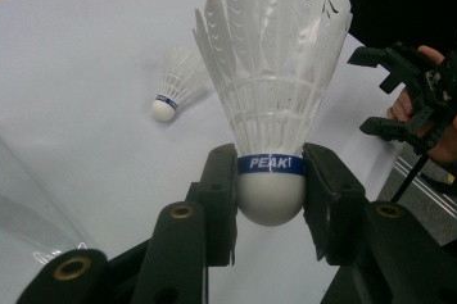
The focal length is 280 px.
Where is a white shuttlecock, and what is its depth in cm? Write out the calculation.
Location: (185, 75)
Opposite edges: (174, 114), (191, 50)
Apparent span = sqrt((191 - 174)^2 + (114 - 50)^2) = 66 px
Real span: about 7.4 cm
Depth = focal length * real span / apparent span = 280 * 7.4 / 66 = 31.4 cm
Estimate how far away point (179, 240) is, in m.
0.060
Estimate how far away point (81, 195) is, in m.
0.262
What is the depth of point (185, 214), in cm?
6.9
